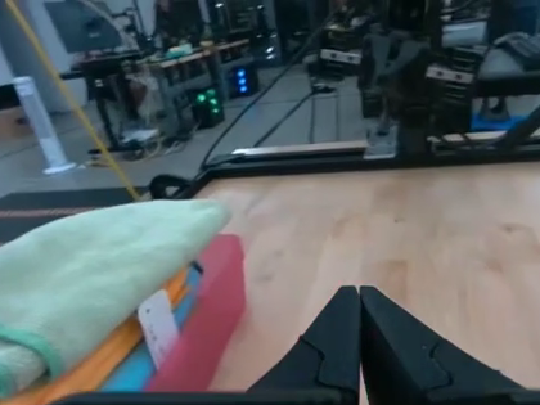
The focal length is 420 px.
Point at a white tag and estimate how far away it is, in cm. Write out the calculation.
Position in the image: (156, 316)
Edge pixels: (150, 297), (168, 352)
Size in the image = √((168 - 150)² + (352 - 297)²) = 58 px
True size ≈ 3.9 cm
Distance = focal length × true size / size in the image = 420 × 3.9 / 58 = 28.2 cm
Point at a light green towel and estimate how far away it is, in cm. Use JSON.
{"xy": [10, 319], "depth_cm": 21.4}
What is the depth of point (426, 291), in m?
0.40
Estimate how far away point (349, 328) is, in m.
0.08
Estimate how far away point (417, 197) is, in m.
0.59
